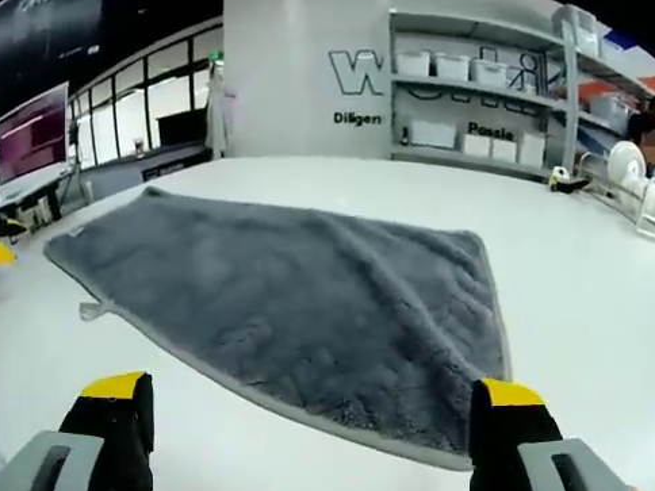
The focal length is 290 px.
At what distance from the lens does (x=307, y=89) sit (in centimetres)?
252.9

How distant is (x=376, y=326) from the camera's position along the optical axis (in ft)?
0.687

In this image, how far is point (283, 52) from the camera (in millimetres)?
2345

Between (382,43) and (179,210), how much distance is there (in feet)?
8.713

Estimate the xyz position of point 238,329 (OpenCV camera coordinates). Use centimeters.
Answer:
(-6.8, 6.5, 20.7)

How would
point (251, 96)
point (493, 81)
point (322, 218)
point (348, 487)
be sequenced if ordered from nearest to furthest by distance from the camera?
point (348, 487) < point (322, 218) < point (493, 81) < point (251, 96)

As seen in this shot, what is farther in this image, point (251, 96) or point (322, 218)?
point (251, 96)

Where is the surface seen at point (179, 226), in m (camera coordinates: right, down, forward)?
(-0.229, -0.030, 0.402)

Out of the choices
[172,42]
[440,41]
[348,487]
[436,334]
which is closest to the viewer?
[348,487]

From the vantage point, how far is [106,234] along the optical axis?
39.1 cm

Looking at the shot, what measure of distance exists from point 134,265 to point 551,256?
22.63 inches

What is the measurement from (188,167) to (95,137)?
4.016 meters

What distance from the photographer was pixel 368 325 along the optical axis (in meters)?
0.212

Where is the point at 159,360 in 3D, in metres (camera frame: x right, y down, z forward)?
(-0.127, 0.088, 0.178)

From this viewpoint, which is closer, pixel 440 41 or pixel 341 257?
pixel 341 257

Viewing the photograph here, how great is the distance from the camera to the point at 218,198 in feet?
1.927

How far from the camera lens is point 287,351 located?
0.614 ft

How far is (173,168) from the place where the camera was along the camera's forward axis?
2.334 metres

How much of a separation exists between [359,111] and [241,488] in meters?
2.833

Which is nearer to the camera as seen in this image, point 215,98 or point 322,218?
point 322,218

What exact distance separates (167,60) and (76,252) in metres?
4.484

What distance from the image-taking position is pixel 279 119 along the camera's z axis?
2.662 metres

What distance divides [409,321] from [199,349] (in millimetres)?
158
